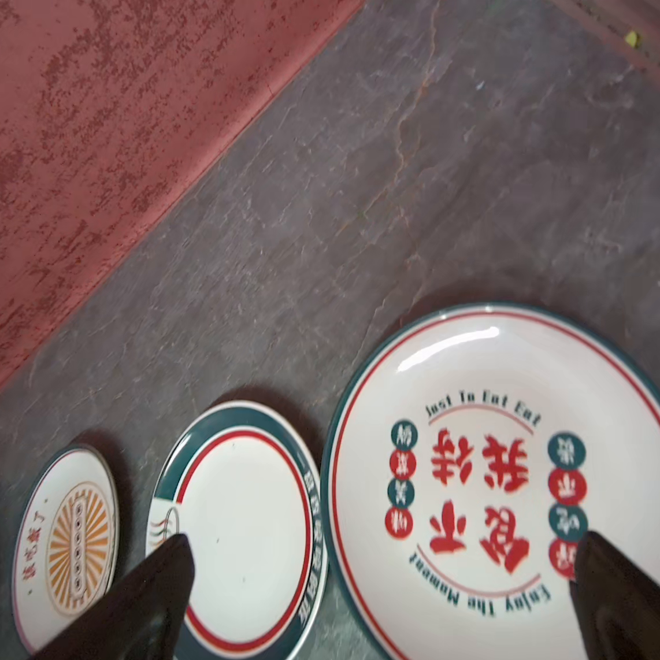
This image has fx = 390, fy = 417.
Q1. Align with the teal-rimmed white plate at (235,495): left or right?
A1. left

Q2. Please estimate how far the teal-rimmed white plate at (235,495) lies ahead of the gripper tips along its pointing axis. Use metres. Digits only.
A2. 0.163

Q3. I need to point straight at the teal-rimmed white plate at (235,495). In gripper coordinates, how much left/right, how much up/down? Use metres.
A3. left 0.110; down 0.157

